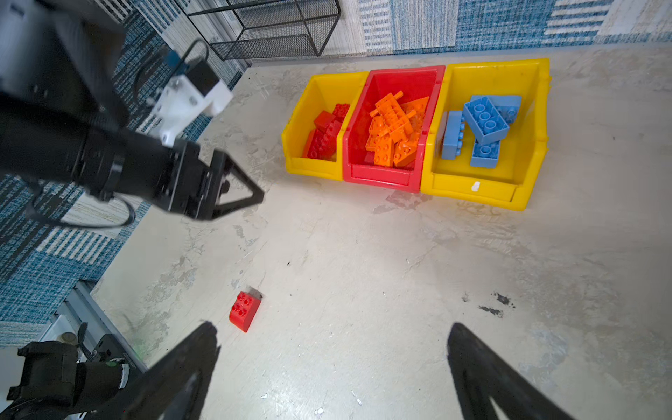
Please determine how far apart the spot at (557, 403) and the red brick near (244, 310) are.
1) 69 centimetres 2) 128 centimetres 3) 238 centimetres 4) 37 centimetres

4

Length of the straight line joining the spot at (83, 394) and the spot at (124, 154)?
1) 38 centimetres 2) 74 centimetres

1

The spot at (159, 201) to the spot at (148, 65), how far?
1) 57 centimetres 2) 18 centimetres 3) 26 centimetres 4) 39 centimetres

1

